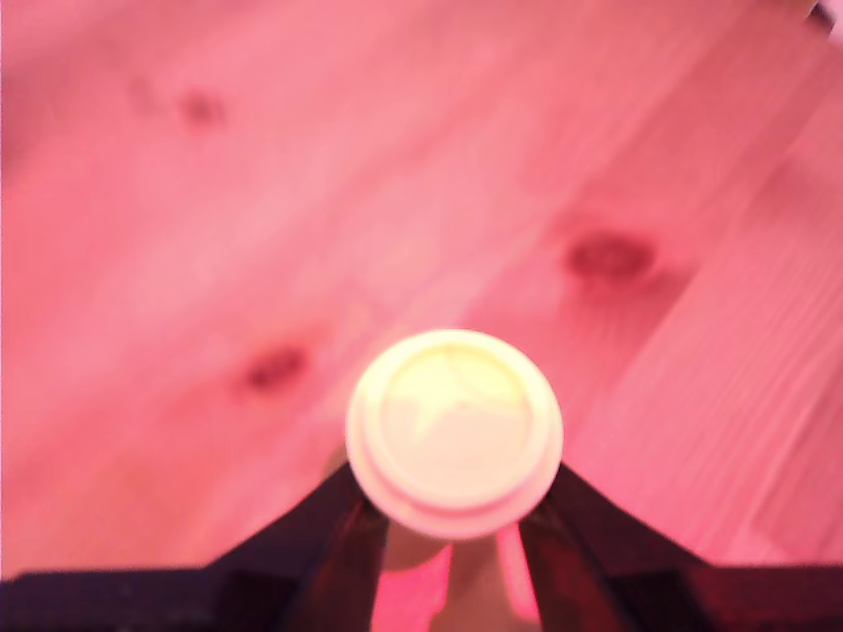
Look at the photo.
required jaw opening for the capsule = 3 centimeters
the capsule depth from viewpoint = 9 centimeters
